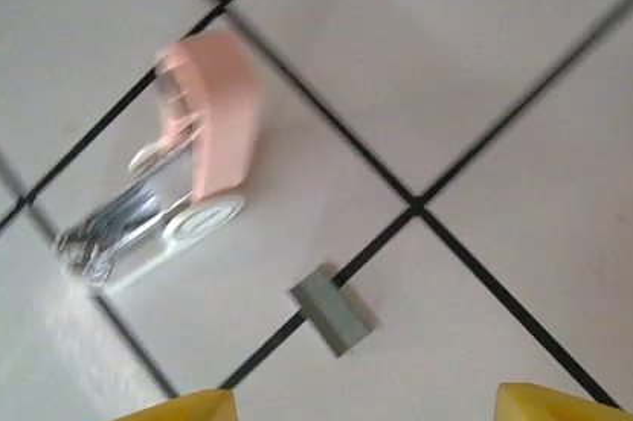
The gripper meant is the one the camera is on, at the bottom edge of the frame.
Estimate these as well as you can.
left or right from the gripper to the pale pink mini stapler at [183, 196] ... left
